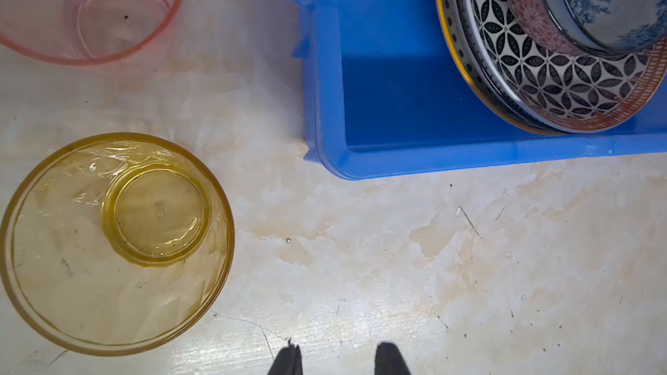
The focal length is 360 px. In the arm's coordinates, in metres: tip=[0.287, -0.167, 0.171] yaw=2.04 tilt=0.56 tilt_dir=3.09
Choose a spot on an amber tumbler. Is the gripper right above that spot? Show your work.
Amber tumbler: at (116, 241)
Where the gripper would land: (261, 249)
Gap right in the image ≈ -0.087 m
Gap up in the image ≈ 0.012 m
Image right, in the arm's axes = (cos(yaw), sin(yaw)) = (cos(2.04), sin(2.04)) = (-0.452, 0.892)
Image up, in the arm's axes = (-sin(yaw), cos(yaw)) = (-0.892, -0.452)
Move = gap right × image right + gap up × image up = -0.087 × (-0.452, 0.892) + 0.012 × (-0.892, -0.452) = (0.029, -0.083) m
Goal = tip + move = (0.287, -0.167) + (0.029, -0.083) = (0.316, -0.250) m
Length of the move = √(0.029² + (-0.083)²) = 0.088 m
Lined up (within 0.02 m)? 0.088 ≥ 0.02, so no
